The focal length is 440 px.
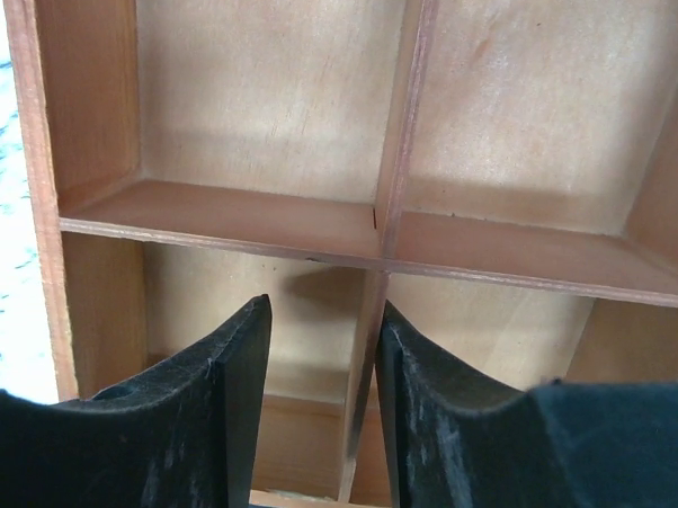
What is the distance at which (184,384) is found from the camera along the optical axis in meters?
0.08

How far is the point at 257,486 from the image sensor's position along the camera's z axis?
0.14 metres

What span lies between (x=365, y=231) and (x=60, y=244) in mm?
81

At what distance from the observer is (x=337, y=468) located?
6.07 inches

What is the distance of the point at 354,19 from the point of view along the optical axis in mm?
131

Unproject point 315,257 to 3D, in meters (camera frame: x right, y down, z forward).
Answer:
(-0.006, 0.001, 0.112)

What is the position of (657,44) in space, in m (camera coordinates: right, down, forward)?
(0.095, -0.062, 0.130)

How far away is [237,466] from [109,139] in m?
0.10

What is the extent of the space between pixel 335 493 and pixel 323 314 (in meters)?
0.06

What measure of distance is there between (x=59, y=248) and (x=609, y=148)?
0.542ft

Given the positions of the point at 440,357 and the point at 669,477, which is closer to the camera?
the point at 669,477

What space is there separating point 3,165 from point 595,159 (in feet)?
0.67

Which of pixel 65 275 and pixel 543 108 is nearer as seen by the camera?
pixel 65 275

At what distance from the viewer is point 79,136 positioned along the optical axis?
114 mm

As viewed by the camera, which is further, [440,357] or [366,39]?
[366,39]

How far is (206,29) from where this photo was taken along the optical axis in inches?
5.27

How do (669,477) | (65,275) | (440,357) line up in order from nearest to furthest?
(669,477)
(440,357)
(65,275)

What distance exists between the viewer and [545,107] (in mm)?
137

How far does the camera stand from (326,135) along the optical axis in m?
0.14

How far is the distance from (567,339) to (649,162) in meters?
0.07

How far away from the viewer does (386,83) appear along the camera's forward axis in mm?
137

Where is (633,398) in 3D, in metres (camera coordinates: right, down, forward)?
(0.022, 0.011, 0.033)

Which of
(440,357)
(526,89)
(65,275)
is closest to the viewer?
(440,357)
